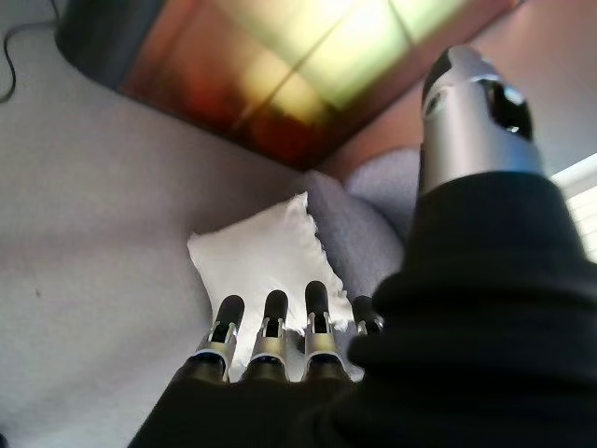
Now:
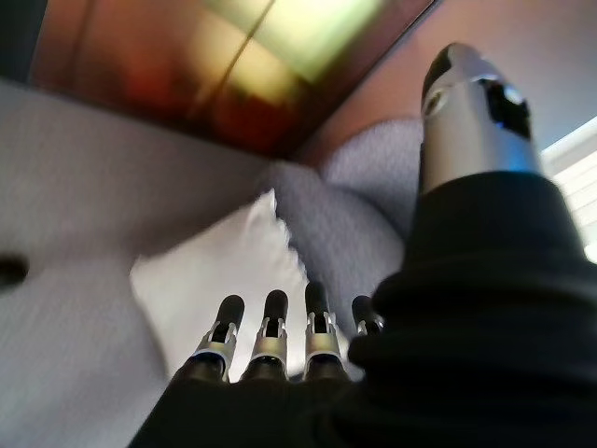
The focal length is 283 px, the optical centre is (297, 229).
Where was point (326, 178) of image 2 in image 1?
[348, 189]
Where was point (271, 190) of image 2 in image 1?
[305, 193]
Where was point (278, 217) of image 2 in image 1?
[308, 214]
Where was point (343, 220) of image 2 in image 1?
[358, 223]
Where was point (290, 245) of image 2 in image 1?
[315, 236]
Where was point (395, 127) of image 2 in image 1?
[408, 154]
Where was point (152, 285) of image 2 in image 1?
[206, 257]
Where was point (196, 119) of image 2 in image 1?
[239, 127]
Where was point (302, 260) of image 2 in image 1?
[324, 248]
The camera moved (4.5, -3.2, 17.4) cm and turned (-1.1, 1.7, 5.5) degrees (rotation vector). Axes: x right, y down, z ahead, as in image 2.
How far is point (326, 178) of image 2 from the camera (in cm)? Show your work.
Same point in image 1: (348, 189)
Lens distortion: small
With the camera's turn undone = (348, 189) rotated by (1.1, -1.7, -5.5) degrees = (335, 179)
Parallax in x = 335 - 326 = 9 px, too small to triangulate
Depth ≈ 85.4 cm
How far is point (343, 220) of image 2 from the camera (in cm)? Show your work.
Same point in image 1: (358, 223)
Lens distortion: small
With the camera's turn undone = (358, 223) rotated by (1.1, -1.7, -5.5) degrees = (348, 212)
Parallax in y = 212 - 220 = -8 px, too small to triangulate
Depth ≈ 79.1 cm
